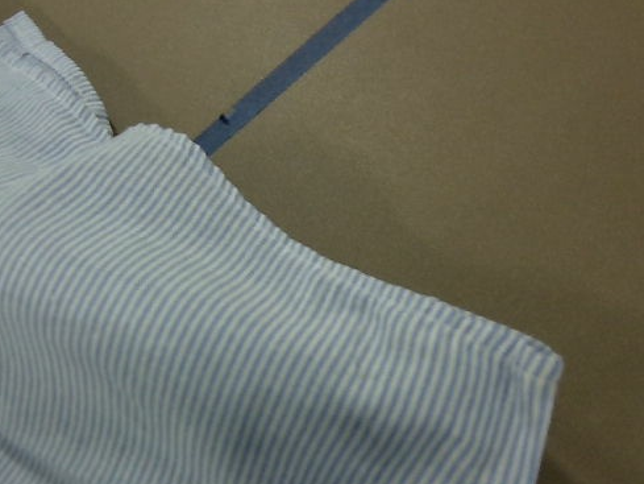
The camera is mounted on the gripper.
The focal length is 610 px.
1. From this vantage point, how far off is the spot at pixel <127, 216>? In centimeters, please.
16.3 cm
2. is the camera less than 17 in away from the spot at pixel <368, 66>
Yes
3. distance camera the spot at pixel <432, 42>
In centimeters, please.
20.6 cm
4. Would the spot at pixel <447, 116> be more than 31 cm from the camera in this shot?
No
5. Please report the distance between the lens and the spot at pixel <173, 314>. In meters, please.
0.146 m
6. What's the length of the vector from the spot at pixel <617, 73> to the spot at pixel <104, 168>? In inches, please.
6.1 in
